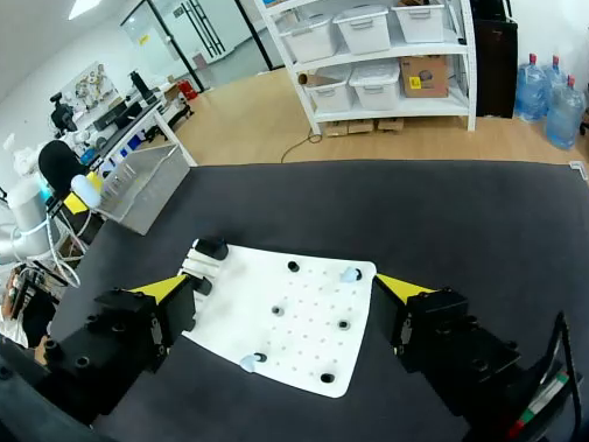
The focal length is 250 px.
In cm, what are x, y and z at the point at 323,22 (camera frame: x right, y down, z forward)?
(16.8, -107.2, 101.9)

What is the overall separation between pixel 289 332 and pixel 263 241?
0.484 feet

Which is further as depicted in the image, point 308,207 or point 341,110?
point 341,110

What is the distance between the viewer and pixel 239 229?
39.8 cm

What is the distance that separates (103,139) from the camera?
1.56 metres

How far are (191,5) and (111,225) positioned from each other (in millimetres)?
3916

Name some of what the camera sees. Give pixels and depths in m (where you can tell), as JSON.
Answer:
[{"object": "board", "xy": [282, 323], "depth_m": 0.270}, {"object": "grey box", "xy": [144, 183]}]

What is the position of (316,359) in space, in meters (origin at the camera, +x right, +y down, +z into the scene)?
(0.024, 0.148, 0.231)

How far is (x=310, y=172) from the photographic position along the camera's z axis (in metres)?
0.42

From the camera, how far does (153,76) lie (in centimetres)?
376.2

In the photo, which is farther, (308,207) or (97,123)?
(97,123)

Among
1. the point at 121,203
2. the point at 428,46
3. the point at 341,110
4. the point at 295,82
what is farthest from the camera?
the point at 341,110

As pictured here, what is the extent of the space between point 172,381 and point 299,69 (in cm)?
160.1

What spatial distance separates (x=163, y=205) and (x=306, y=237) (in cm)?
38.6

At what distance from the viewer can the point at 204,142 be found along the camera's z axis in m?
2.49

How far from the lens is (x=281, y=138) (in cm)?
194.8

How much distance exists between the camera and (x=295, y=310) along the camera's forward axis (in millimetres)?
274

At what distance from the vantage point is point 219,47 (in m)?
3.10
